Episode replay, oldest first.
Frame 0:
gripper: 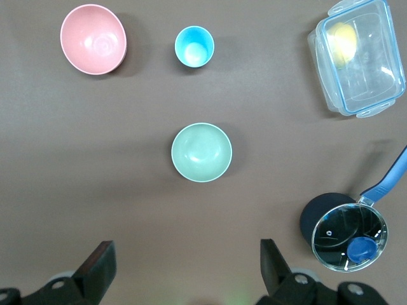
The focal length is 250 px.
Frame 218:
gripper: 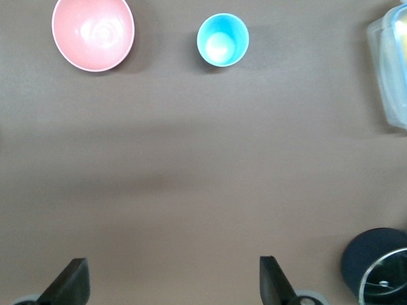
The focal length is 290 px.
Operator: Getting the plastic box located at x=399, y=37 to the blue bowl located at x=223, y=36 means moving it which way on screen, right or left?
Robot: Left
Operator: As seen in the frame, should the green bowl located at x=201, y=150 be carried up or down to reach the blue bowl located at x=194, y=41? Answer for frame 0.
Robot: Up
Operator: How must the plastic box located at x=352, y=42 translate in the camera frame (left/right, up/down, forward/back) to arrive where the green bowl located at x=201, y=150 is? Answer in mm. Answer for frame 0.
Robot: Left 318 mm, down 226 mm, forward 77 mm
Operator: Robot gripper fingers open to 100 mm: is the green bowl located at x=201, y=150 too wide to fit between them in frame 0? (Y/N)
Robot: Y
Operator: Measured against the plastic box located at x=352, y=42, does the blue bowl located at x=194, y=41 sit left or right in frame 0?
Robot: Left
